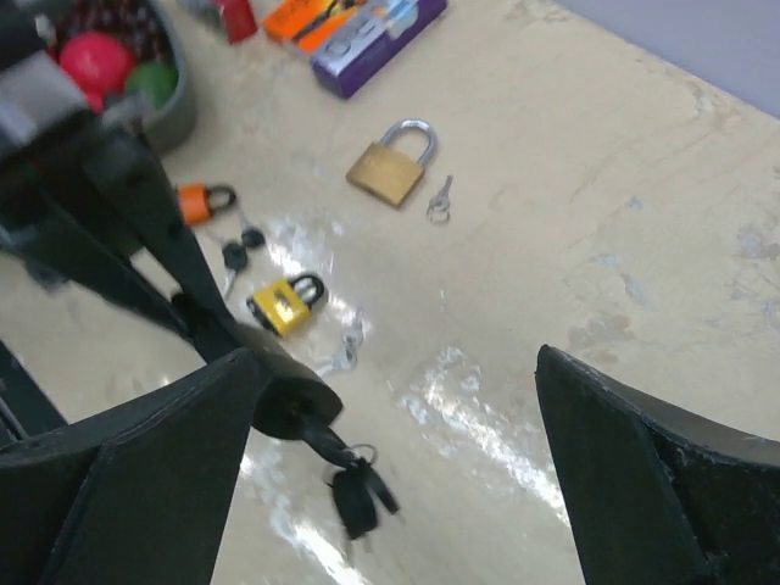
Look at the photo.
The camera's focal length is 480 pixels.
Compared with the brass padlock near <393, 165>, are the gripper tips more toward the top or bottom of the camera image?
The gripper tips are nearer the bottom of the camera image than the brass padlock near <393, 165>.

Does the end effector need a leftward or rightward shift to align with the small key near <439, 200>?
Should be right.

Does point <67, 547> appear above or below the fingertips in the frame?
Point <67, 547> appears below the fingertips in the frame.

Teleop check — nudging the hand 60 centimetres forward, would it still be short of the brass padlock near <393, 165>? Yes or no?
No

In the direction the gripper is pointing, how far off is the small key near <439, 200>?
About 31.1 centimetres along the axis.

